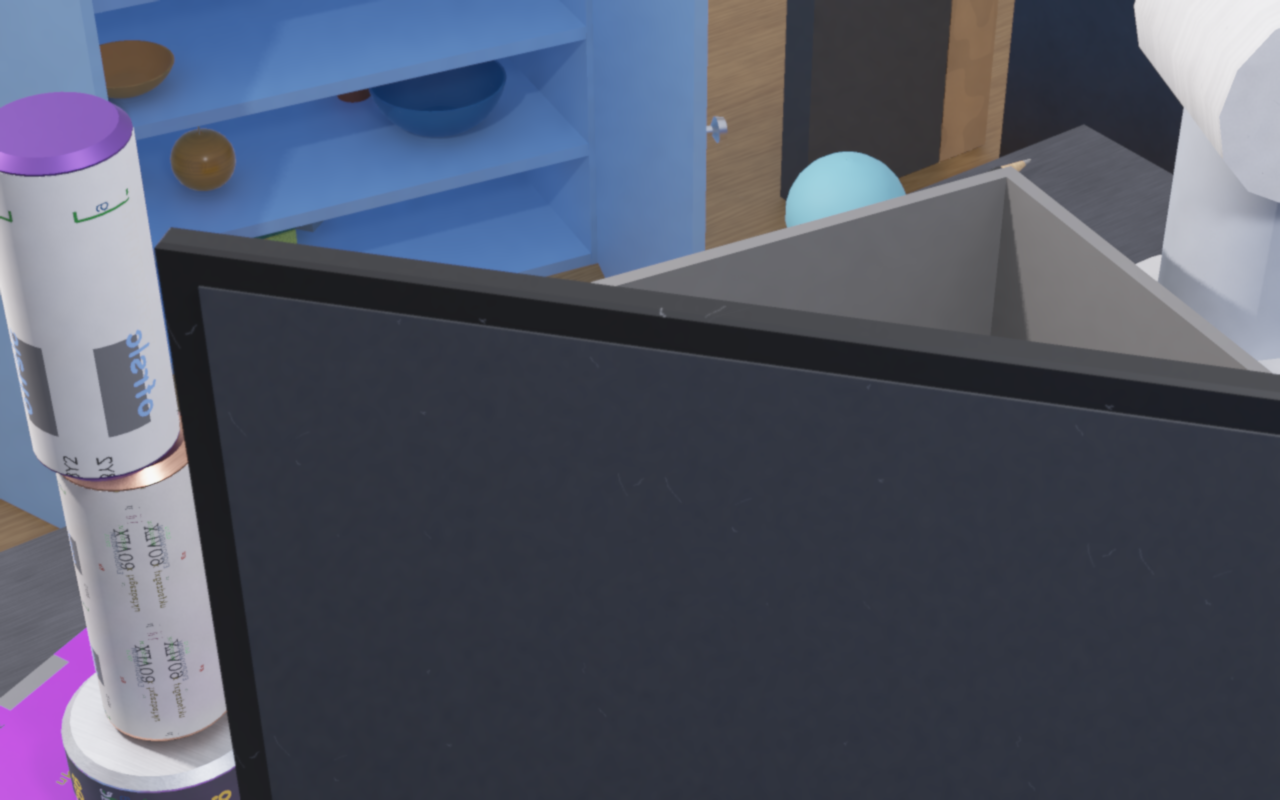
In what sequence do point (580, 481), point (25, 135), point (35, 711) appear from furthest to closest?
point (35, 711), point (25, 135), point (580, 481)

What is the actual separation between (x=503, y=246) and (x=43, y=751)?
2.018 metres

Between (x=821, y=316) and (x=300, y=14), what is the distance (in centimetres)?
240.2

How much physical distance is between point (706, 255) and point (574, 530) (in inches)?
23.93

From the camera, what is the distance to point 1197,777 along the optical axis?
480 mm

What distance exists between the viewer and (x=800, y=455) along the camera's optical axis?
45.6 cm

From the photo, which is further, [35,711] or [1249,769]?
[35,711]

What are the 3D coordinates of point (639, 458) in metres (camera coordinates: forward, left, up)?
(0.467, 0.000, -0.012)

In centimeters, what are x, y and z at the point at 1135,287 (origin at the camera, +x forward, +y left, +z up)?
(106.3, -23.2, 5.3)

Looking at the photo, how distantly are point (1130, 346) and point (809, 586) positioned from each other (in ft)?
2.098

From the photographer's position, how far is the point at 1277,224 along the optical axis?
1107 millimetres

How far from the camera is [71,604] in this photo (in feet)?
3.485

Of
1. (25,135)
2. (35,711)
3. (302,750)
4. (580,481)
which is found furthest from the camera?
(35,711)

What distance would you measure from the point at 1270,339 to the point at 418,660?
2.418 feet

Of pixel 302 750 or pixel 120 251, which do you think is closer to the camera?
pixel 302 750

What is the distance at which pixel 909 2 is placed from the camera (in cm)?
293.6

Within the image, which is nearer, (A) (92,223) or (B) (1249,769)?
(B) (1249,769)

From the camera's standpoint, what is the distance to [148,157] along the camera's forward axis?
2803mm

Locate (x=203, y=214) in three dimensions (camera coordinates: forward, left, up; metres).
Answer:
(2.693, 0.518, 0.220)

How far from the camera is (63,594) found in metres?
1.068

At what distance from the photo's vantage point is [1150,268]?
4.022ft

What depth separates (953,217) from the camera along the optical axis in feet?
3.730

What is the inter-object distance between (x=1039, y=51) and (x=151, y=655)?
6.375 feet
